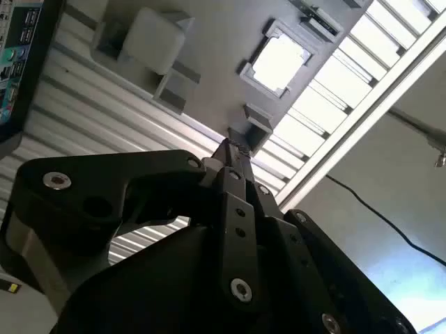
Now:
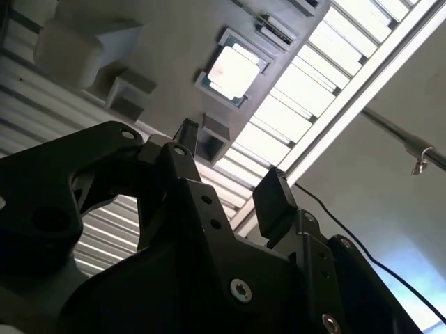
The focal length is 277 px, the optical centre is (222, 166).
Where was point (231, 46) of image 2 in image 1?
[277, 37]
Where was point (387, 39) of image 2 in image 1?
[426, 31]
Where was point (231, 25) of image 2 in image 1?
[277, 17]
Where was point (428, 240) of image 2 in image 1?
[434, 237]
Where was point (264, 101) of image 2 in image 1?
[303, 92]
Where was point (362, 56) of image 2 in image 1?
[401, 47]
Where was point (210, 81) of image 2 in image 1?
[254, 72]
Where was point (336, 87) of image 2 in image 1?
[373, 78]
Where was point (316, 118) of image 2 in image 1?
[352, 109]
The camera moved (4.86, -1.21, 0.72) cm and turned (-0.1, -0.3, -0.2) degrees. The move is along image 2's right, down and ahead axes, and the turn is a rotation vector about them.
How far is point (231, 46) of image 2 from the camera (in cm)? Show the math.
In image 1: (277, 37)
Lens distortion: small
Without the rotation = (277, 37) rotated by (0.1, 0.3, 0.2) degrees = (279, 36)
Shift in x = 279 - 231 = 48 px
Pixels from centre = 279 - 222 = 57 px
Depth = (focal length · move right - pixels from centre · move ahead) / shift = (277 · 4.86 - 57 · 0.72) / 48 = (1346.22 - 41.04) / 48 = 1305.18 / 48 = 27.2 cm
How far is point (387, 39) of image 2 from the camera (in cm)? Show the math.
In image 1: (426, 31)
Lens distortion: small
Without the rotation = (426, 31) rotated by (0.1, 0.3, 0.2) degrees = (429, 31)
Shift in x = 429 - 387 = 42 px
Pixels from centre = 429 - 222 = 207 px
Depth = (focal length · move right - pixels from centre · move ahead) / shift = (277 · 4.86 - 207 · 0.72) / 42 = (1346.22 - 149.04) / 42 = 1197.18 / 42 = 28.5 cm
